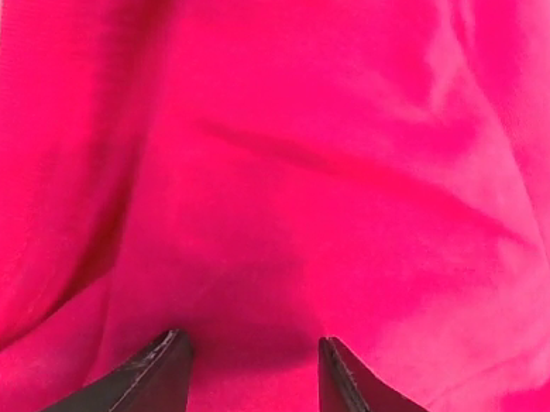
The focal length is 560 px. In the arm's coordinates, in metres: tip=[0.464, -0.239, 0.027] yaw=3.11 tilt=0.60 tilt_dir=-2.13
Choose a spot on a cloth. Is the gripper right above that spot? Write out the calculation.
Cloth: at (264, 147)
Going straight down, the gripper lands at: (247, 342)
Gap right in the image ≈ 0.004 m
Gap up in the image ≈ 0.052 m
Image right, in the arm's axes = (cos(yaw), sin(yaw)) = (cos(3.11), sin(3.11)) = (-1.000, 0.032)
Image up, in the arm's axes = (-sin(yaw), cos(yaw)) = (-0.032, -1.000)
Move = gap right * image right + gap up * image up = 0.004 * (-1.000, 0.032) + 0.052 * (-0.032, -1.000) = (-0.006, -0.052) m
New position = tip + move = (0.464, -0.239) + (-0.006, -0.052) = (0.458, -0.291) m
Length of the move = sqrt((-0.006)^2 + (-0.052)^2) = 0.052 m
Lined up (within 0.02 m)? 0.052 >= 0.02, so no
